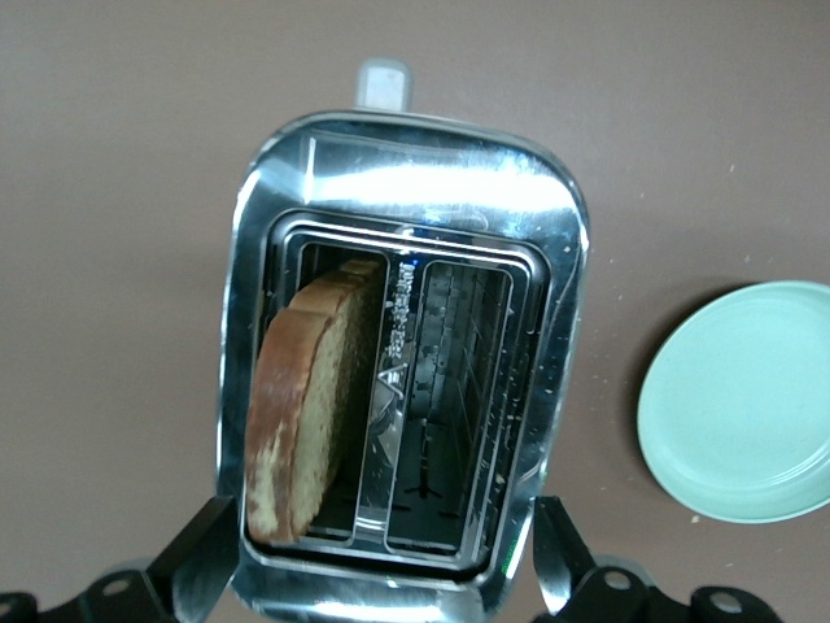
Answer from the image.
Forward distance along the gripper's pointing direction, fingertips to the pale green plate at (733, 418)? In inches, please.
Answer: ~9.5in.
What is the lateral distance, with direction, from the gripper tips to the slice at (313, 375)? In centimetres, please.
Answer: Left: 2.8cm.
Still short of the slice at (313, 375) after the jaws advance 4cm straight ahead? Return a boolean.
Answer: False
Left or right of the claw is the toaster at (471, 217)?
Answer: Right.
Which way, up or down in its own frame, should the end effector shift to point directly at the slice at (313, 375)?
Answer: Up.
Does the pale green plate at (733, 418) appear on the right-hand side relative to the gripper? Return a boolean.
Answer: True
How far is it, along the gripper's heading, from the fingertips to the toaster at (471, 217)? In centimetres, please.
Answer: ~4.6cm.
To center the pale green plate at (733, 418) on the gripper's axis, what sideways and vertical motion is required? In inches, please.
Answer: Right: 10.5in, down: 1.7in.
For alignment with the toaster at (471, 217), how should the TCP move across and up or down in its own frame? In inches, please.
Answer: Right: 1.2in, up: 3.9in.
